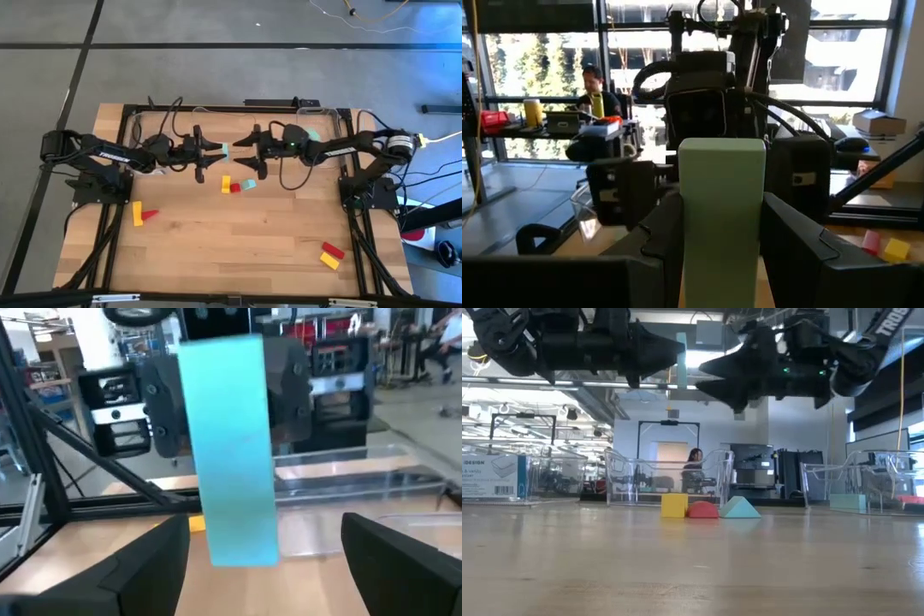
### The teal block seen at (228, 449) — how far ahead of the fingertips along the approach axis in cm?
1.4

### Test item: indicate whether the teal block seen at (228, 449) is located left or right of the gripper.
left

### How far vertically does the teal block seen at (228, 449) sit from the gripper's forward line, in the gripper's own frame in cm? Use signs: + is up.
+2.5

